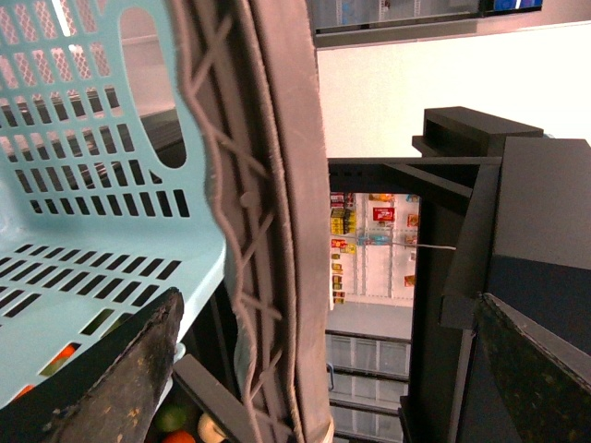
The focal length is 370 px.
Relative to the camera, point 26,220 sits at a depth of 32 cm.
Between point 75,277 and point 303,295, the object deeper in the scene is point 75,277.
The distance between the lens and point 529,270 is 25 cm.
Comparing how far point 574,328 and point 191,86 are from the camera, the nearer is point 191,86.
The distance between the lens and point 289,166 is 7 cm.
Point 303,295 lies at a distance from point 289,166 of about 3 cm.
